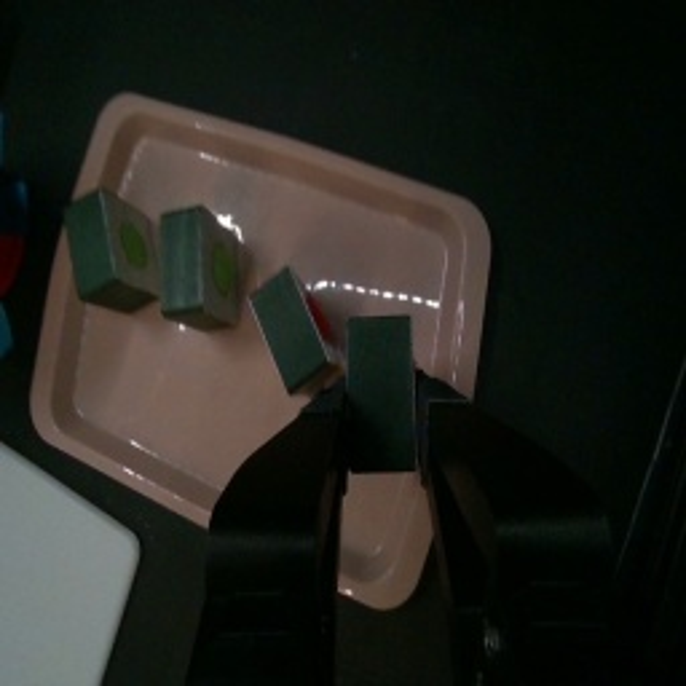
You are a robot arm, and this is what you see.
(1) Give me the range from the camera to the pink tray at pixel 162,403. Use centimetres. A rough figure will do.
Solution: roughly 22 centimetres
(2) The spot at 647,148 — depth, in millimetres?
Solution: roughly 194 millimetres
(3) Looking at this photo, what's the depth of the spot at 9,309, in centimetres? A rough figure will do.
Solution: roughly 24 centimetres
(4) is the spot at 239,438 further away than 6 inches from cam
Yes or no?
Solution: yes
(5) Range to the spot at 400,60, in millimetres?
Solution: roughly 208 millimetres
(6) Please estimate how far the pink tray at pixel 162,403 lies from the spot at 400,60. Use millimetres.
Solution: roughly 180 millimetres
